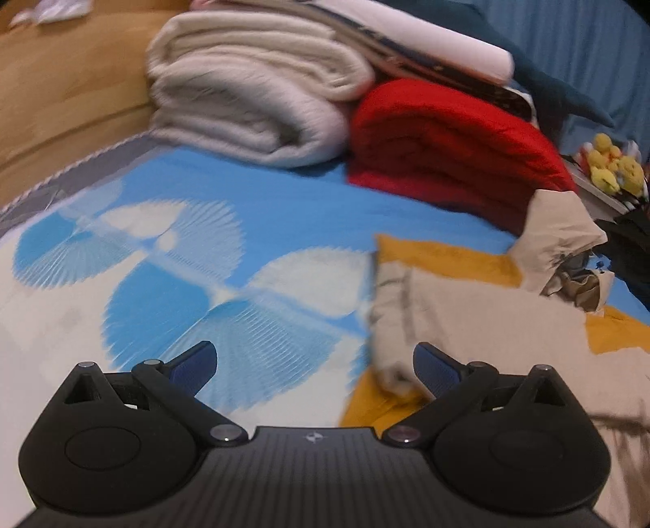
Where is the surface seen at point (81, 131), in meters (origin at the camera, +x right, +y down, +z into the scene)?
(-0.631, -0.372, 0.558)

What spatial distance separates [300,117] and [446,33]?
0.423 metres

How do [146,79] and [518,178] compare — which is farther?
[146,79]

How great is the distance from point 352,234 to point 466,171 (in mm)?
306

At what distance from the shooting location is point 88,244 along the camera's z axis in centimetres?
38.0

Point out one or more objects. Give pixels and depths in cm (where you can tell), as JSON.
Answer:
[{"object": "wooden headboard", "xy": [61, 85]}, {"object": "folded white blanket", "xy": [252, 94], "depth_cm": 57.3}, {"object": "blue patterned bedsheet", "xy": [260, 211], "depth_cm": 50.8}, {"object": "folded red blanket", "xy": [451, 134], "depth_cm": 51.6}]

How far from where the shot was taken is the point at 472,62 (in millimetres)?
499

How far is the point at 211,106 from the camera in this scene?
645 millimetres

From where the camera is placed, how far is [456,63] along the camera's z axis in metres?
0.516

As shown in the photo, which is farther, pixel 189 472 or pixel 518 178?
pixel 518 178

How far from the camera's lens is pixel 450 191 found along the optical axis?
606mm

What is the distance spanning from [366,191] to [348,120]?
6.85 inches

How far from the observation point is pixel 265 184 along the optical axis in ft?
1.938

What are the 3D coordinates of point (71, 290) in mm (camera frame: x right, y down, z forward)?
(-332, 26, 308)

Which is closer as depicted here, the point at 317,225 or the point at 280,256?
the point at 280,256

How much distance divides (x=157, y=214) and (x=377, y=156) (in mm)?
460

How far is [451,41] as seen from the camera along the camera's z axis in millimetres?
496

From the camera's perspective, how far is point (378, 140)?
1.916 feet
